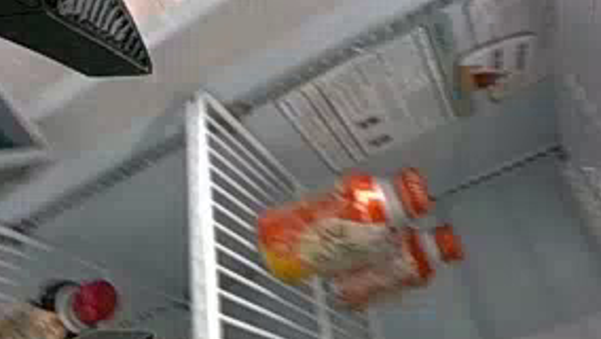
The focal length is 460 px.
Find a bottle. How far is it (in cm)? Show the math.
Location: (326, 234)
Opposite edges: (264, 259), (426, 190)
Span in pixels = √((426 − 264)² + (259 − 190)²) = 176 px
Physical span ≈ 12.9 cm
Depth = focal length × physical span / span in pixels = 460 × 12.9 / 176 = 33.7 cm
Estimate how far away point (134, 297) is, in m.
0.67
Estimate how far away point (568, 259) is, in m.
0.52
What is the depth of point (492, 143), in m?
0.52
